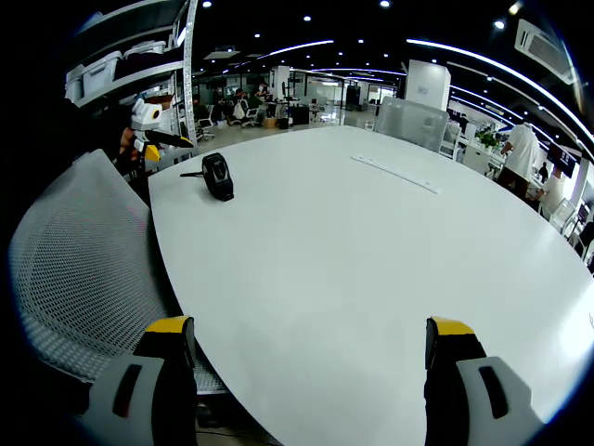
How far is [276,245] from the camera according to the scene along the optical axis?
284mm

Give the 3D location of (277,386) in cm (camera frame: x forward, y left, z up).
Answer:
(13.6, 2.6, -14.6)

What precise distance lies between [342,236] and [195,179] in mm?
425

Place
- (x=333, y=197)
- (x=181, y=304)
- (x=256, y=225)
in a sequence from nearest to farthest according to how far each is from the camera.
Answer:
1. (x=181, y=304)
2. (x=256, y=225)
3. (x=333, y=197)

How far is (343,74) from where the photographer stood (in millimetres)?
4951

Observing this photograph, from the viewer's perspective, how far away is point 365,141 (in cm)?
80.2

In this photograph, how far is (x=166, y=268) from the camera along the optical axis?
23.6 centimetres

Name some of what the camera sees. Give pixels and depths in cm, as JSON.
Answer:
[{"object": "tape measure", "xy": [216, 176], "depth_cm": 36.2}]

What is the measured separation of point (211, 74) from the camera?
4.386 m

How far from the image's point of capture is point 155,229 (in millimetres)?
305

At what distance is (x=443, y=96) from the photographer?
9.805ft

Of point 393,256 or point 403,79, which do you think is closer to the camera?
point 393,256

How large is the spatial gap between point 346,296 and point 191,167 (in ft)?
1.996

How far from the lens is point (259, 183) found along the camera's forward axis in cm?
44.3

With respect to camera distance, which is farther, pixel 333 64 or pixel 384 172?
pixel 333 64

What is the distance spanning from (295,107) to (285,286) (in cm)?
510.8

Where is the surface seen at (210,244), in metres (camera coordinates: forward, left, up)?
(0.281, 0.147, -0.026)

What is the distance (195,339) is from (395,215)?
0.382 meters
